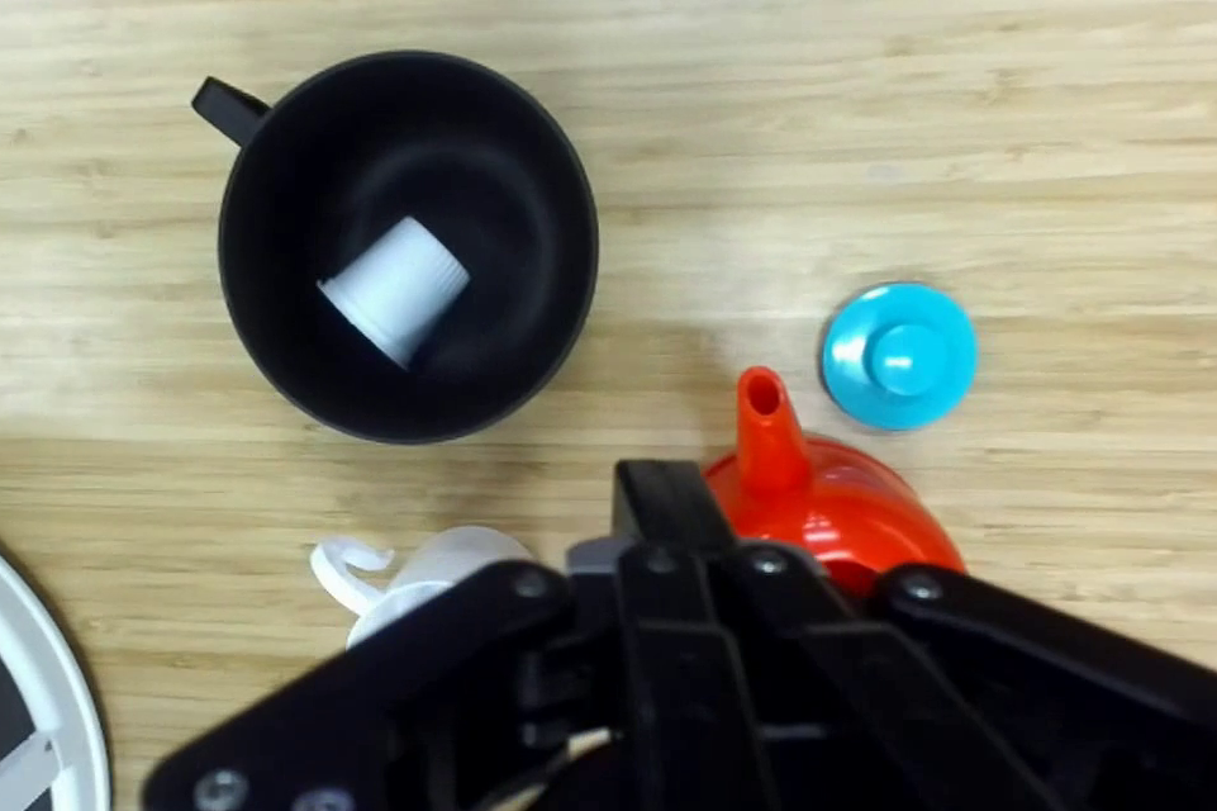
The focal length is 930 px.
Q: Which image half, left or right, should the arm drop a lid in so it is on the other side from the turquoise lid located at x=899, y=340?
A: left
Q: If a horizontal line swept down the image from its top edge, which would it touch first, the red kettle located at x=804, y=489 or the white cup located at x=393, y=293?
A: the white cup
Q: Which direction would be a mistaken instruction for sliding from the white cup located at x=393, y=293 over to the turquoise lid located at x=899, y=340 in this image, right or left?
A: left
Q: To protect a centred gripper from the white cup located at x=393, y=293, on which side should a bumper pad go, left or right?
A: left
